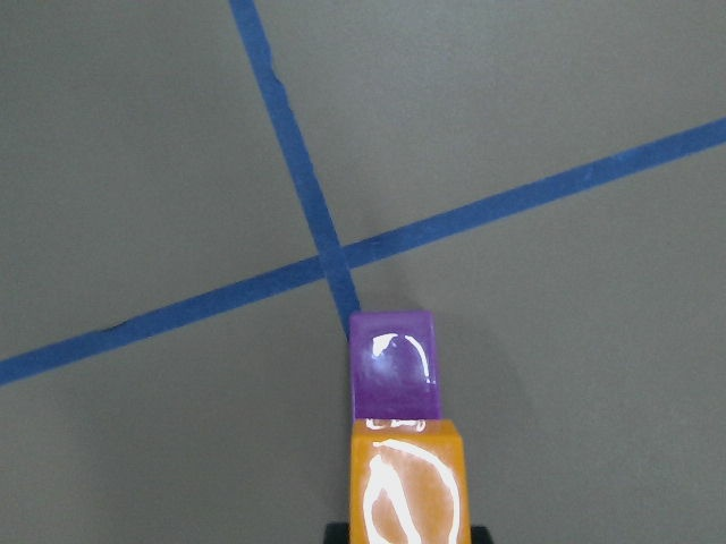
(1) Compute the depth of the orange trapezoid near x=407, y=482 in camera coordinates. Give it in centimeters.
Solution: ~14.3 cm.
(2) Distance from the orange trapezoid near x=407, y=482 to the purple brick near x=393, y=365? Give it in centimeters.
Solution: ~5.2 cm.
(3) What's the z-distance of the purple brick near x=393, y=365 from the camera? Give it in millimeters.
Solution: ~189 mm.
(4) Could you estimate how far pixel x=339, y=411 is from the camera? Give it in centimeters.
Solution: ~21.7 cm.
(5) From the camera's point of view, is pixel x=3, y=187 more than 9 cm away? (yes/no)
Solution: Yes.
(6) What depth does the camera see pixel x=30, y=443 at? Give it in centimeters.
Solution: ~22.1 cm.
